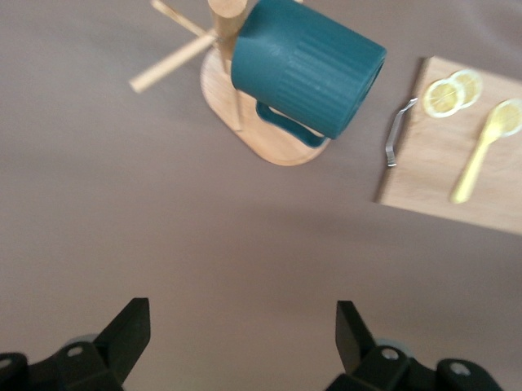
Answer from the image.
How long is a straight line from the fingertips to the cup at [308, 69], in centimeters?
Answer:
16.5 cm
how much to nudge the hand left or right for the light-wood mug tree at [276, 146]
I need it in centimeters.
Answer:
right 2.9 cm
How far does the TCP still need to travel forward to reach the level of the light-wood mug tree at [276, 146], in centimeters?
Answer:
34.3 cm
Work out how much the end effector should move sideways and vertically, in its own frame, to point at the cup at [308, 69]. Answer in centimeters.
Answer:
right 4.1 cm and up 14.6 cm
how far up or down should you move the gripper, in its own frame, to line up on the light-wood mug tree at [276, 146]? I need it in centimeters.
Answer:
up 11.5 cm
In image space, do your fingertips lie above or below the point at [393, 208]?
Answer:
below
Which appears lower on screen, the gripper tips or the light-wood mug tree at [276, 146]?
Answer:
the gripper tips
